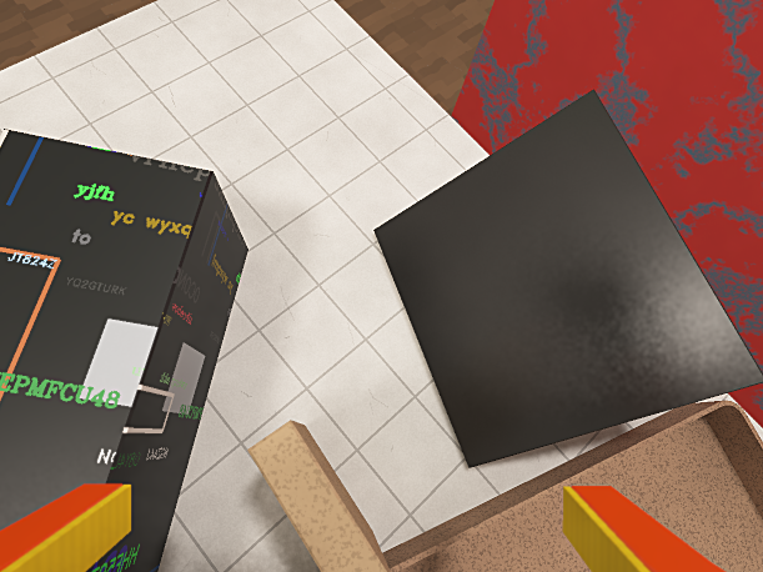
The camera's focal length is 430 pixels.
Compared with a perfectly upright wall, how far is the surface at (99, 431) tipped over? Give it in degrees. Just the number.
90
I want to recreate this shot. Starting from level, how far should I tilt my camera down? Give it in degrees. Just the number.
70
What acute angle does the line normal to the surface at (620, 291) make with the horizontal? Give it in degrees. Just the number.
50
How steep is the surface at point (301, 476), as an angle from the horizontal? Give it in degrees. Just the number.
0
